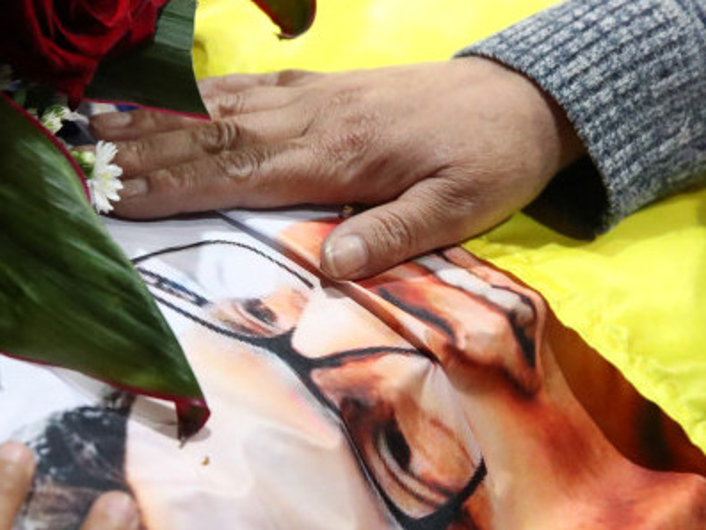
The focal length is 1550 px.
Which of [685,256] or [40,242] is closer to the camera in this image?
[40,242]

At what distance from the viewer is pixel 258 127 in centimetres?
84

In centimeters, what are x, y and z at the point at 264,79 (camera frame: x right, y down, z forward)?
(-5, -11, 89)

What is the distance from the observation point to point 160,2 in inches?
31.0

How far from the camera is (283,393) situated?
2.40ft

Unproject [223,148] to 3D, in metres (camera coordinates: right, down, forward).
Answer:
(-0.07, -0.06, 0.83)

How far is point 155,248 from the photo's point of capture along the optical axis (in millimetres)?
794

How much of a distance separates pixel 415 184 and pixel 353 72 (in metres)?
0.09

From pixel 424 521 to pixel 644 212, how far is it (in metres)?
0.28

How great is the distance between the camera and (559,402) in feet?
2.75

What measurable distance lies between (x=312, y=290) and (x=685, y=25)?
0.31 metres

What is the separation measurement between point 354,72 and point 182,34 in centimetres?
14

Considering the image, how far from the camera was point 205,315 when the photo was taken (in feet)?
2.48

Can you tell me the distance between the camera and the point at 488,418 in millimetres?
804

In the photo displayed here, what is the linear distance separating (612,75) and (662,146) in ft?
0.17

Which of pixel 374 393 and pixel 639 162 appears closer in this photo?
pixel 374 393

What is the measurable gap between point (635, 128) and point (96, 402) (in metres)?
0.38

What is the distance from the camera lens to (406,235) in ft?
2.73

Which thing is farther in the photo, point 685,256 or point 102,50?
point 685,256

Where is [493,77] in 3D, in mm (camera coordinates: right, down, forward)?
(82, -109, 904)

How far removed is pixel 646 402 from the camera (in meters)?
0.85
